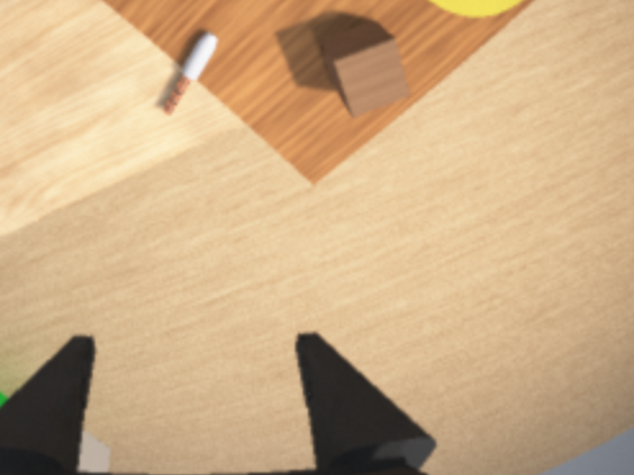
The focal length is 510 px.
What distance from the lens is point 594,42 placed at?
1.301m

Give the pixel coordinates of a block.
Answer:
(365, 68)

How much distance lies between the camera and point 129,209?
1358 millimetres

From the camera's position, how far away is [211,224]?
1447 millimetres

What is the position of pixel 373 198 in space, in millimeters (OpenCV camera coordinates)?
(168, -111, 1499)

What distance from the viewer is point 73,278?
1.488 metres

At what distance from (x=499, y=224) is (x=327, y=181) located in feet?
2.178

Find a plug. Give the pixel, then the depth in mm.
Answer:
(191,68), 279 mm

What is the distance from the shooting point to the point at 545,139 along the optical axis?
58.63 inches

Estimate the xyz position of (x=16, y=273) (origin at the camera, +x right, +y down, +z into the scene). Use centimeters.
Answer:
(-96.2, 13.5, 143.5)

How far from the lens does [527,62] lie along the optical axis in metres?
1.304

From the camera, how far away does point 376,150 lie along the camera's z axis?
4.561 feet

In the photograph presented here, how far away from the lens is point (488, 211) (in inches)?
64.18

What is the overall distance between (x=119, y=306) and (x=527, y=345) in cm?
179.7
